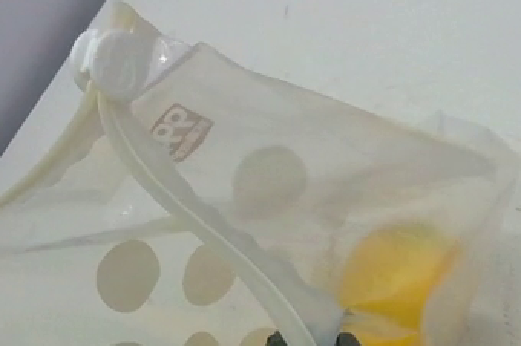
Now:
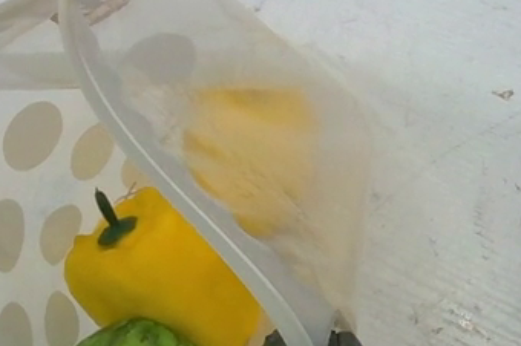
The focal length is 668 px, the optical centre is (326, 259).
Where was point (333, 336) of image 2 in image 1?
on the gripper
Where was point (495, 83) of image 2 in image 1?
[519, 200]
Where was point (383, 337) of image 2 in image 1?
out of view
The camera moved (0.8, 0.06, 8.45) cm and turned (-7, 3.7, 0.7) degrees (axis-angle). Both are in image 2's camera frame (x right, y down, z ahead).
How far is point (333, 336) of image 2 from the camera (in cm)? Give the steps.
In image 1: it moves with the camera, so can't triangulate
Estimated depth ≈ 12.9 cm
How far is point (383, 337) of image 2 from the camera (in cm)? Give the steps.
In image 1: out of view, so can't triangulate
Estimated depth ≈ 34.5 cm
